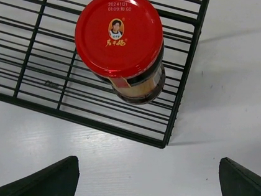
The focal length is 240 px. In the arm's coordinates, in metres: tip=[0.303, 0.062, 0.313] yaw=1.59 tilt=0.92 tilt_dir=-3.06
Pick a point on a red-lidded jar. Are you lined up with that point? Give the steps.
Red-lidded jar: pixel (119, 33)
Spot straight below the gripper: (168, 150)
Offset right in the image: about -0.023 m
Offset up in the image: about 0.091 m
Image right, in the arm's axes = (cos(yaw), sin(yaw)) = (cos(1.59), sin(1.59)) = (-0.019, 1.000)
Image up, in the arm's axes = (-sin(yaw), cos(yaw)) = (-1.000, -0.019)
Move = offset right * image right + offset up * image up = -0.023 * (-0.019, 1.000) + 0.091 * (-1.000, -0.019) = (-0.091, -0.025) m
Target = tip + move = (0.303, 0.062) + (-0.091, -0.025) = (0.212, 0.037) m
Distance to move = sqrt((-0.091)^2 + (-0.025)^2) = 0.094 m
Lined up (within 0.02 m)? 0.094 >= 0.02, so no
